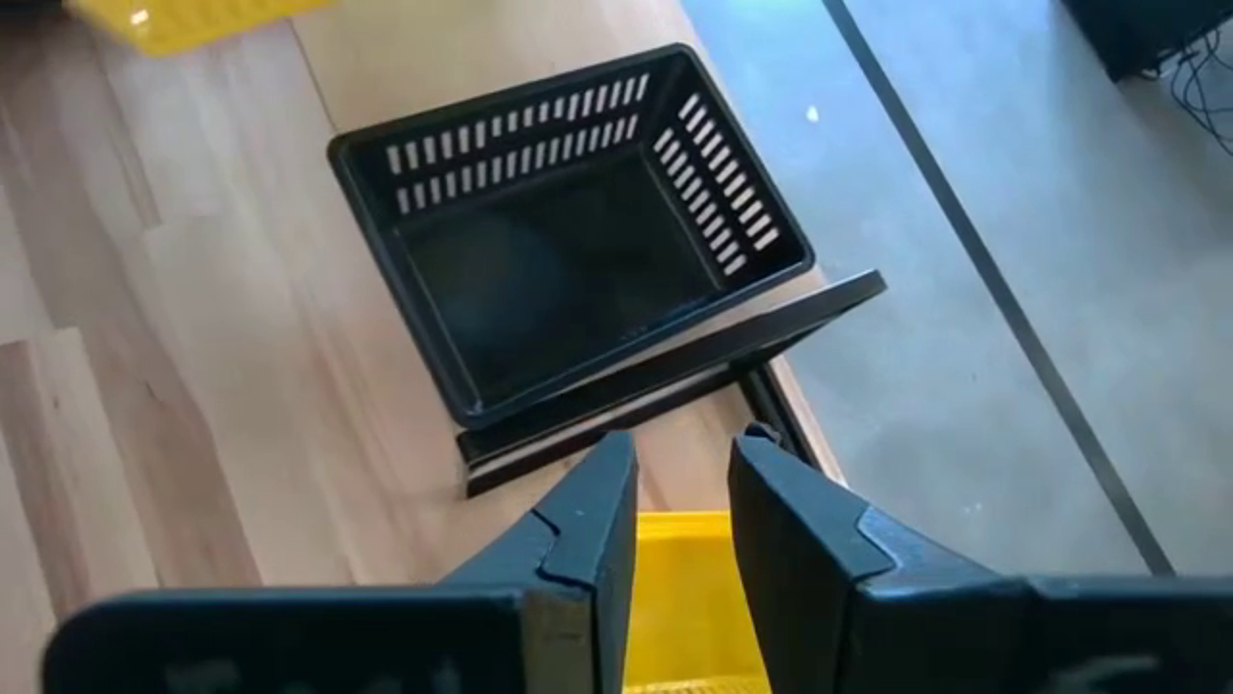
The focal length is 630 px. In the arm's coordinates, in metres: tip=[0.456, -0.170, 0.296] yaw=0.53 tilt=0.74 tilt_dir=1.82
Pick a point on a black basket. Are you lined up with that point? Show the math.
Black basket: at (575, 218)
Spot straight below the gripper: (524, 534)
Error right in the picture ≈ 0.001 m
Error up in the picture ≈ 0.137 m
Picture right, in the arm's axes = (cos(yaw), sin(yaw)) = (cos(0.53), sin(0.53)) = (0.863, 0.506)
Picture up, in the arm's axes = (-sin(yaw), cos(yaw)) = (-0.506, 0.863)
Move = error right × picture right + error up × picture up = 0.001 × (0.863, 0.506) + 0.137 × (-0.506, 0.863) = (-0.068, 0.119) m
Target = tip + move = (0.456, -0.170) + (-0.068, 0.119) = (0.388, -0.051) m
Distance to move = √((-0.068)² + 0.119²) = 0.137 m
Lined up (within 0.02 m)? 0.137 ≥ 0.02, so no
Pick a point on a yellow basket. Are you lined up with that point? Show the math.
Yellow basket: at (690, 654)
Spot straight below the gripper: (524, 534)
Error right in the picture ≈ 0.107 m
Error up in the picture ≈ -0.069 m
Picture right, in the arm's axes = (cos(yaw), sin(yaw)) = (cos(0.53), sin(0.53)) = (0.863, 0.506)
Picture up, in the arm's axes = (-sin(yaw), cos(yaw)) = (-0.506, 0.863)
Move = error right × picture right + error up × picture up = 0.107 × (0.863, 0.506) + (-0.069) × (-0.506, 0.863) = (0.127, -0.005) m
Target = tip + move = (0.456, -0.170) + (0.127, -0.005) = (0.583, -0.175) m
Distance to move = √(0.127² + (-0.005)²) = 0.127 m
Lined up (within 0.02 m)? 0.127 ≥ 0.02, so no
